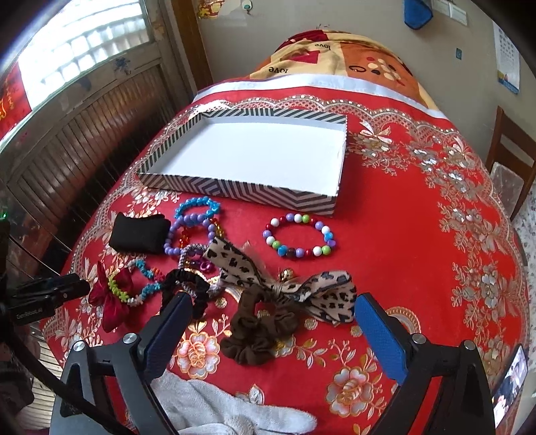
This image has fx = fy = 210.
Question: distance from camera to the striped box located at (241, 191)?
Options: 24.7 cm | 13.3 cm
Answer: 24.7 cm

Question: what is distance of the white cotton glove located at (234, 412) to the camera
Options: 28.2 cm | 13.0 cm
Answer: 13.0 cm

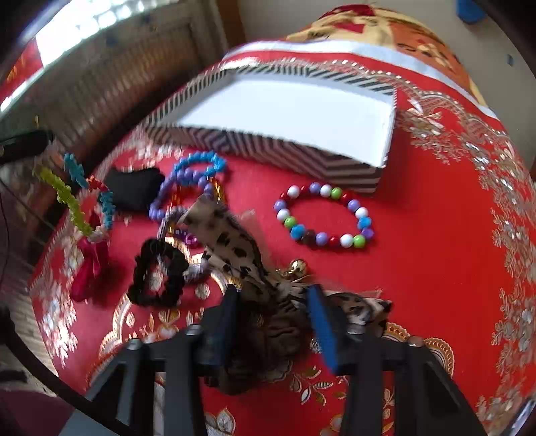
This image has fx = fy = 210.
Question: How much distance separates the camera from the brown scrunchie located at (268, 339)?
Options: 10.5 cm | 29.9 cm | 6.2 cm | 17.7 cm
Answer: 10.5 cm

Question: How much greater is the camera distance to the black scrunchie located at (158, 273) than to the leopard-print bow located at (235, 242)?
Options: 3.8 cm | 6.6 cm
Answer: 3.8 cm

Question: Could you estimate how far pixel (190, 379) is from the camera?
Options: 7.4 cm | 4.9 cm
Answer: 4.9 cm

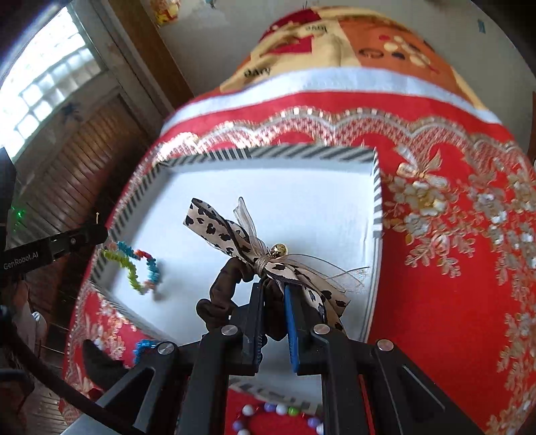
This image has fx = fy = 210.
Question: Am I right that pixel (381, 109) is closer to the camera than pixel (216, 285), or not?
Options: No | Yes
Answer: No

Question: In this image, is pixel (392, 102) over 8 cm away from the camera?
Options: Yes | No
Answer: Yes

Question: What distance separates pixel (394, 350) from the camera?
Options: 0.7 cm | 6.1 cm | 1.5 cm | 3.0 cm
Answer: 6.1 cm

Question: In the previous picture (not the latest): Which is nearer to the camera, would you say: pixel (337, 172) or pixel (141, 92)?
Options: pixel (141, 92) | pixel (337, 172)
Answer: pixel (337, 172)

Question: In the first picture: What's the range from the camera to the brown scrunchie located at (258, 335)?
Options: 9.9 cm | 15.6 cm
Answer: 15.6 cm

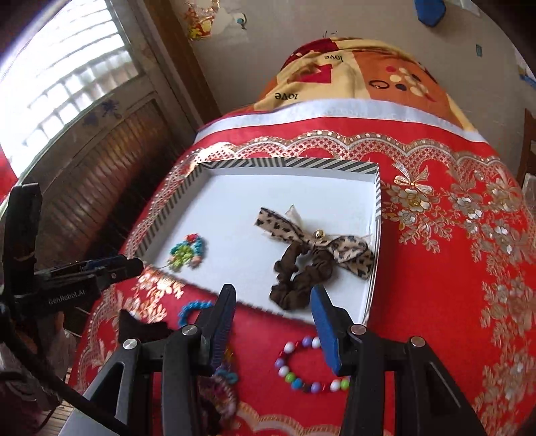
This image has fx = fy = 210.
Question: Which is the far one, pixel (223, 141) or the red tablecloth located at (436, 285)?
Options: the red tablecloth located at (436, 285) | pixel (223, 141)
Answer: pixel (223, 141)

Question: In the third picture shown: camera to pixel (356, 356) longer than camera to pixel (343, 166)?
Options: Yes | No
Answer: No

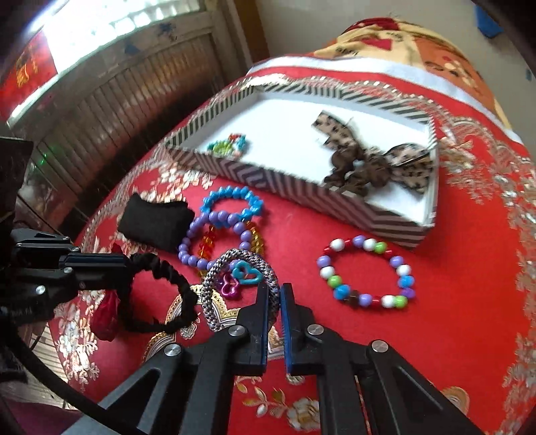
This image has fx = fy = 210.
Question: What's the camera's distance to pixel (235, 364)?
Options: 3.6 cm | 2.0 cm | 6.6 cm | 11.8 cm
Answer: 6.6 cm

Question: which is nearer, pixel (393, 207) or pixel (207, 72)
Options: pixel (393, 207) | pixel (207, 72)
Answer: pixel (393, 207)

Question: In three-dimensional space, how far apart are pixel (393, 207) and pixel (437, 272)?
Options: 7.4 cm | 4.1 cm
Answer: 7.4 cm

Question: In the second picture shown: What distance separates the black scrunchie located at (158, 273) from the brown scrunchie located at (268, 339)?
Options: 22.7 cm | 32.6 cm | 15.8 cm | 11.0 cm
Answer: 11.0 cm

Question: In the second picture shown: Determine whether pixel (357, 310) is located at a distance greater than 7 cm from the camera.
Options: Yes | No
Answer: Yes

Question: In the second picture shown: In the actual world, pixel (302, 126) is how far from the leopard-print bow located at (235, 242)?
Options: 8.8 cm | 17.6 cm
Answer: 17.6 cm

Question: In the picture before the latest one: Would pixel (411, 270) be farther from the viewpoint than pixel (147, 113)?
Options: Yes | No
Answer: No

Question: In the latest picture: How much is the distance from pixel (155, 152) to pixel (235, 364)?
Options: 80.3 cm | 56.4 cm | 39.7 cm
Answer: 39.7 cm

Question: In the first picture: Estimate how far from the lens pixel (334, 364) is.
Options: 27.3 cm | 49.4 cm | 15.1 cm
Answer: 15.1 cm

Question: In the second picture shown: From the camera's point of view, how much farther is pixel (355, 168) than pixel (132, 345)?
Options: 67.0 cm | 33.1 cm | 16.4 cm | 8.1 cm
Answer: 8.1 cm

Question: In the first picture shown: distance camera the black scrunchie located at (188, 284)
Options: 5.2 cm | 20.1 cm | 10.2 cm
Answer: 20.1 cm

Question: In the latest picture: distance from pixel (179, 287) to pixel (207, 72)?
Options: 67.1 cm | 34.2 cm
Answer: 67.1 cm

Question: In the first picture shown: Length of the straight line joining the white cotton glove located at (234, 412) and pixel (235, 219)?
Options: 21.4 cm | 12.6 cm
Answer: 21.4 cm

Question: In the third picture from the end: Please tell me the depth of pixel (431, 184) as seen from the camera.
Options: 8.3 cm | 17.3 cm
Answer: 17.3 cm

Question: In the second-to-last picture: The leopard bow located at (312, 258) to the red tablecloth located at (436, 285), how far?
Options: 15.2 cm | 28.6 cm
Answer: 15.2 cm

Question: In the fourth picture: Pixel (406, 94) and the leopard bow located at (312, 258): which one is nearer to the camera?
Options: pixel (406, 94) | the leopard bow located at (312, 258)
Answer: the leopard bow located at (312, 258)

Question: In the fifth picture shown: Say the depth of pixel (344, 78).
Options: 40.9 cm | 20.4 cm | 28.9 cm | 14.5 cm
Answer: 28.9 cm

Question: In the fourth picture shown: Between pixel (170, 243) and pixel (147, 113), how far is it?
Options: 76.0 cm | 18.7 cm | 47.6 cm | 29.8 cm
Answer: 47.6 cm

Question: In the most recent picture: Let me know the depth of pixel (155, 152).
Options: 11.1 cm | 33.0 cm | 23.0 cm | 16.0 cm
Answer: 33.0 cm

